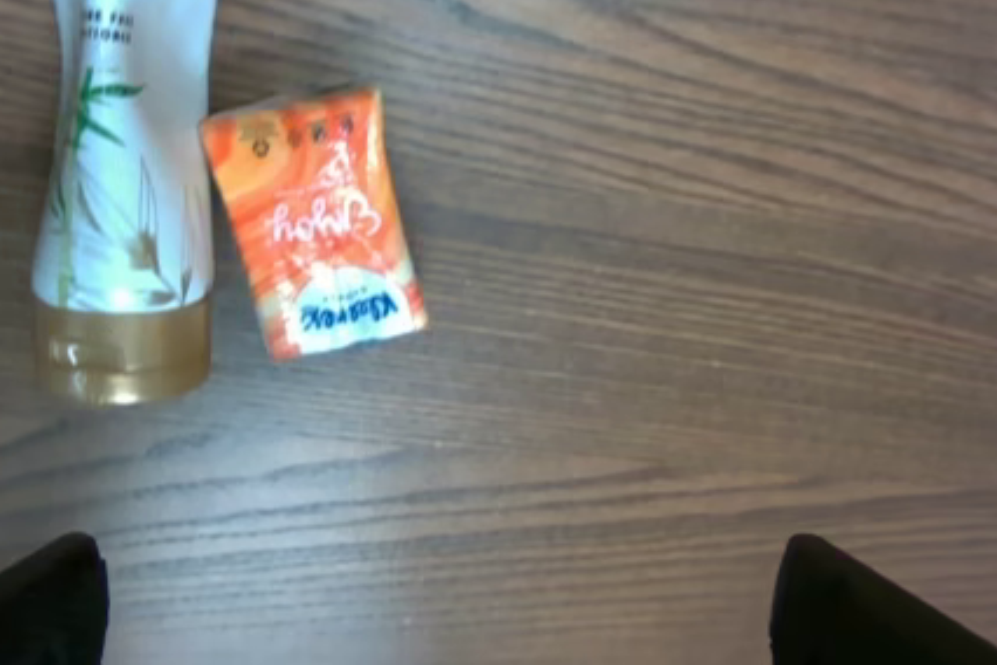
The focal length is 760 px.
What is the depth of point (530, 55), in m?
0.24
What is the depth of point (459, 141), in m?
0.25
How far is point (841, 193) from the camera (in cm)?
27.7
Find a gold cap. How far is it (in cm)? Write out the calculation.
Pixel: (120, 361)
Edges: (36, 355), (209, 350)
Size in pixels = √((209 − 36)² + (355 − 350)²) = 173 px
Real size ≈ 4.5 cm
Depth = focal length × real size / size in pixels = 760 × 4.5 / 173 = 19.8 cm
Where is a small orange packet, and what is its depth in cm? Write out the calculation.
Pixel: (296, 153)
Edges: (288, 100), (339, 348)
Size in pixels = √((339 − 288)² + (348 − 100)²) = 253 px
Real size ≈ 7.5 cm
Depth = focal length × real size / size in pixels = 760 × 7.5 / 253 = 22.5 cm
